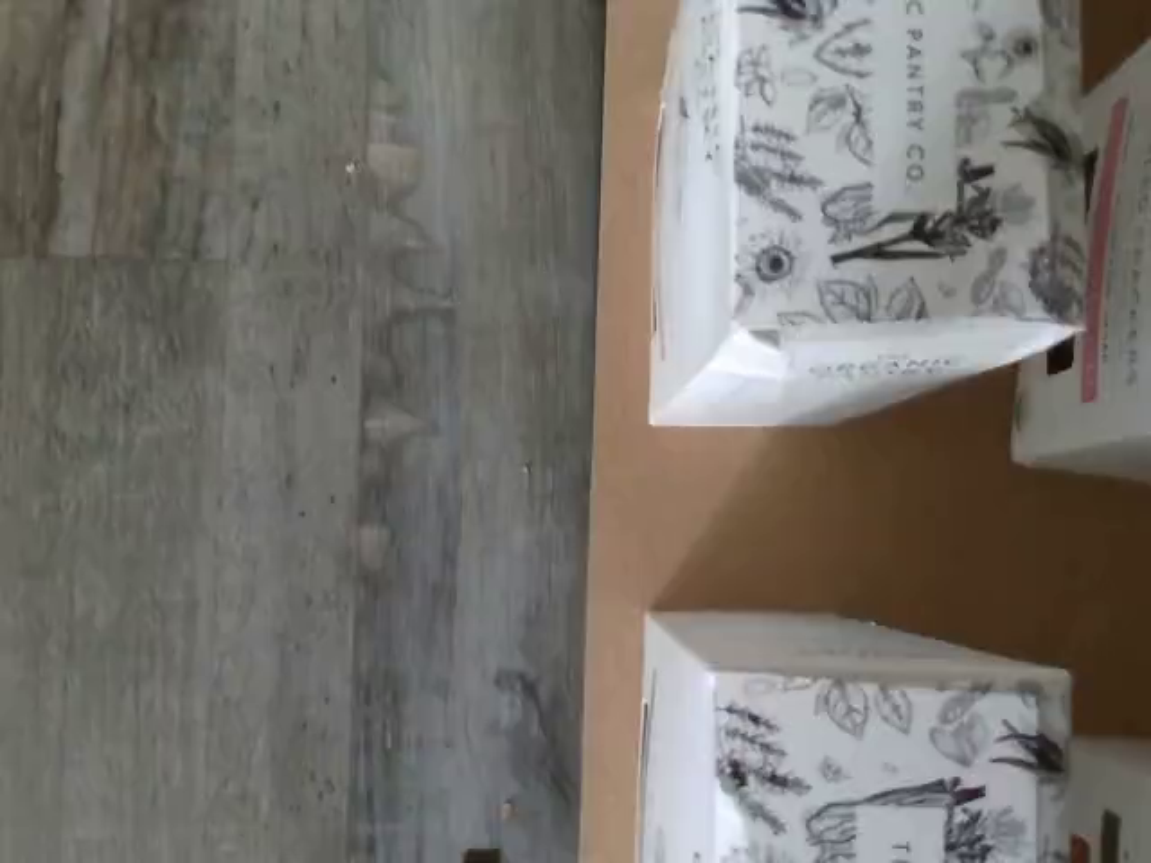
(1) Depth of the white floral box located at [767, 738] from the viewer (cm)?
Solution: 18.6
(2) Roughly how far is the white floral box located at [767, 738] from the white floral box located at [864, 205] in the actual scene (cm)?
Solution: 9.5
